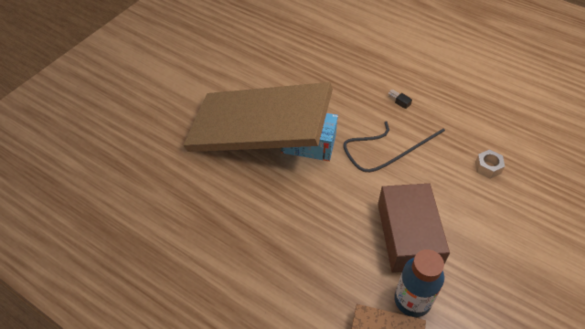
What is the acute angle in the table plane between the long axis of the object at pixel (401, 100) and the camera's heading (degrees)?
47

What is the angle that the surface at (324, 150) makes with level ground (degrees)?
90

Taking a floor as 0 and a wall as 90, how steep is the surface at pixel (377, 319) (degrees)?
0

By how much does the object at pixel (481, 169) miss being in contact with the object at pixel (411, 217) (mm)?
91

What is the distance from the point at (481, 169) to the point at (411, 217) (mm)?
149

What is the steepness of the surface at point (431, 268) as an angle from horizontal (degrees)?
0

